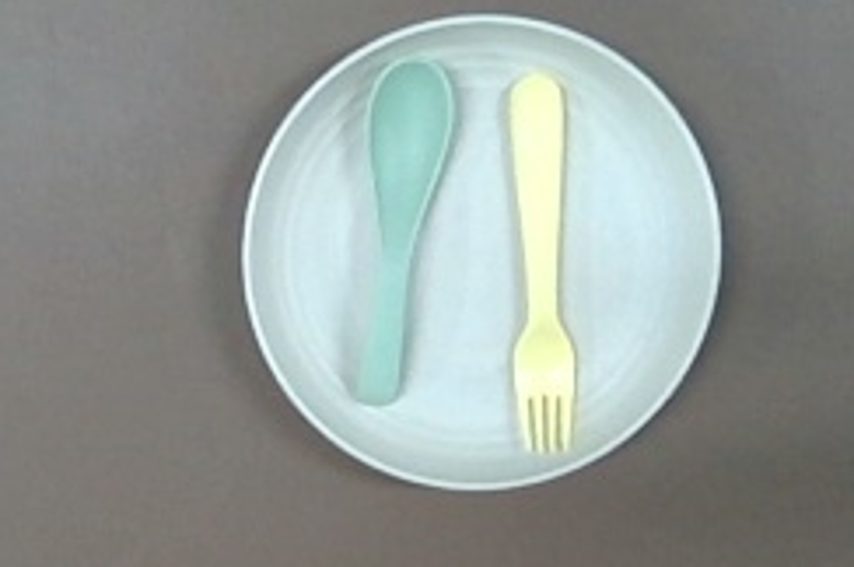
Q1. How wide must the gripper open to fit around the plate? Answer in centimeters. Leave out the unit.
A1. 20.1

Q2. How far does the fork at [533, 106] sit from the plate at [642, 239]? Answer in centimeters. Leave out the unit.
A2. 7.4

